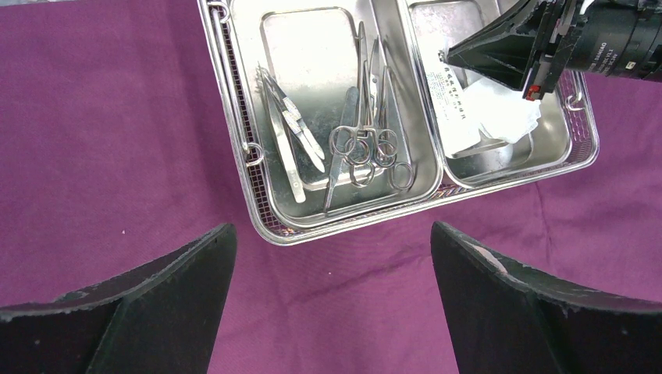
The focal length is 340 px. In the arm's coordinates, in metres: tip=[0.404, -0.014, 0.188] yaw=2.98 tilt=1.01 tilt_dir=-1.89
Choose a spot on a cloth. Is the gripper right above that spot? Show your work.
Cloth: pixel (120, 181)
Where the gripper would land: (298, 228)
Gap right in the picture ≈ -0.145 m
Gap up in the picture ≈ 0.041 m
Picture right, in the arm's axes = (cos(yaw), sin(yaw)) = (cos(2.98), sin(2.98)) = (-0.987, 0.161)
Picture up, in the arm's axes = (-sin(yaw), cos(yaw)) = (-0.161, -0.987)
Move = gap right · picture right + gap up · picture up = -0.145 · (-0.987, 0.161) + 0.041 · (-0.161, -0.987) = (0.137, -0.064) m
Target = tip + move = (0.404, -0.014) + (0.137, -0.064) = (0.541, -0.078) m
Distance to move = √(0.137² + (-0.064)²) = 0.151 m
Lined up (within 0.02 m)? 0.151 ≥ 0.02, so no
